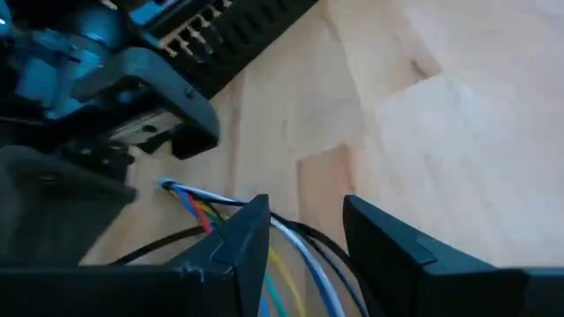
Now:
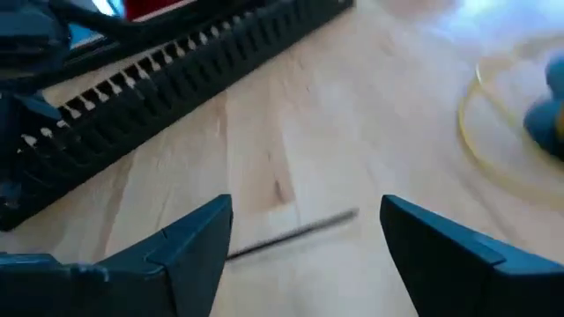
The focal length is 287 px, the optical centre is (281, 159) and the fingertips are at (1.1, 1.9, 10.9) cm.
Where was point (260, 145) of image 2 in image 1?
[385, 34]
